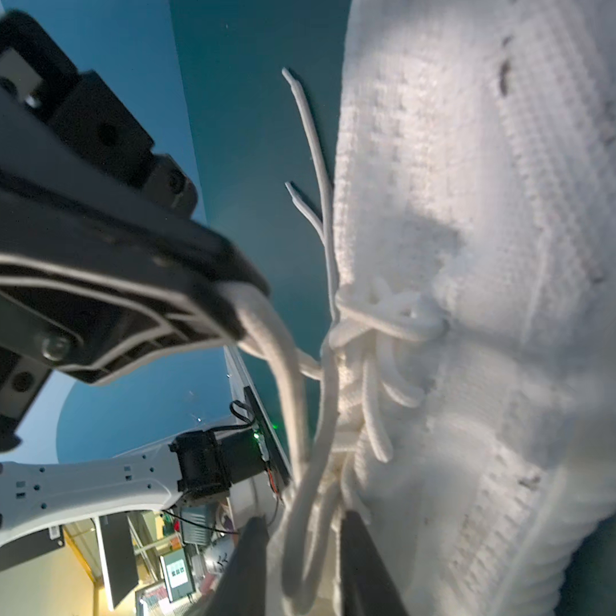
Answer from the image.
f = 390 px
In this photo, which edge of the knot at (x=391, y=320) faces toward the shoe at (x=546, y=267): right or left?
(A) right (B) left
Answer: A
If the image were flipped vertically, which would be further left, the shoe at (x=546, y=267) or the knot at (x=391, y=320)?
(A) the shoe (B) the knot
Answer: B
